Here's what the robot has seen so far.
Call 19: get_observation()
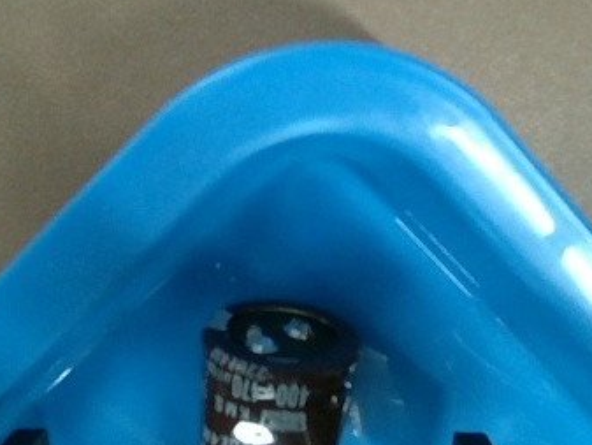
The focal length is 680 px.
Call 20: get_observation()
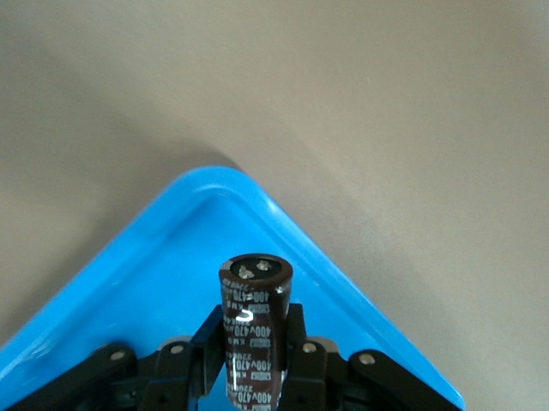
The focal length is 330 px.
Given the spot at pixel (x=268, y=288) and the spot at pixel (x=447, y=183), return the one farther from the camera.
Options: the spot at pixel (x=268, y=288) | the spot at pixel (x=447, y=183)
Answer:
the spot at pixel (x=447, y=183)
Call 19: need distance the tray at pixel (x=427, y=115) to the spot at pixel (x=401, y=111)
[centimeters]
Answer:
0.4 centimeters
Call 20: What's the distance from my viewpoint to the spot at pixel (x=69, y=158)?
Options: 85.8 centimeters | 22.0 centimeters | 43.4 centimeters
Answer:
22.0 centimeters
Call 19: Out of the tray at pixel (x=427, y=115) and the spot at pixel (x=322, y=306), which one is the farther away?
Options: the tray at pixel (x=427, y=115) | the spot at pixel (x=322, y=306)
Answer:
the spot at pixel (x=322, y=306)
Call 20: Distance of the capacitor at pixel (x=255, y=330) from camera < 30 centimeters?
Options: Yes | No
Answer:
Yes
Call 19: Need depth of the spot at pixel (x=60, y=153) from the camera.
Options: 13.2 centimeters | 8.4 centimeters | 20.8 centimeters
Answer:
13.2 centimeters
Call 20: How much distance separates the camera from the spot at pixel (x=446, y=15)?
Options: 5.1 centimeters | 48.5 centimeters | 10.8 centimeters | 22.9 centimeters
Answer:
22.9 centimeters
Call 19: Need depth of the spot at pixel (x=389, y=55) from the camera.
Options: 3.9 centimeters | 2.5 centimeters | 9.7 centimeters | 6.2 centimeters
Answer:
9.7 centimeters
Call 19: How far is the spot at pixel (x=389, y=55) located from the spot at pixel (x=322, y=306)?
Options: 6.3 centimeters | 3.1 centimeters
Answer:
6.3 centimeters
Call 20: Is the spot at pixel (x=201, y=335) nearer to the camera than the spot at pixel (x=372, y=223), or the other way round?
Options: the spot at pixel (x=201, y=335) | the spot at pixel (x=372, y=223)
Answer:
the spot at pixel (x=201, y=335)
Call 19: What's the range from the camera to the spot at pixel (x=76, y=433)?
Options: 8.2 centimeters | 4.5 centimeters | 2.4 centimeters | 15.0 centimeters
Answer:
15.0 centimeters
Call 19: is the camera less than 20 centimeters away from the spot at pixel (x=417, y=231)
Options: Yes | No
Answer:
Yes
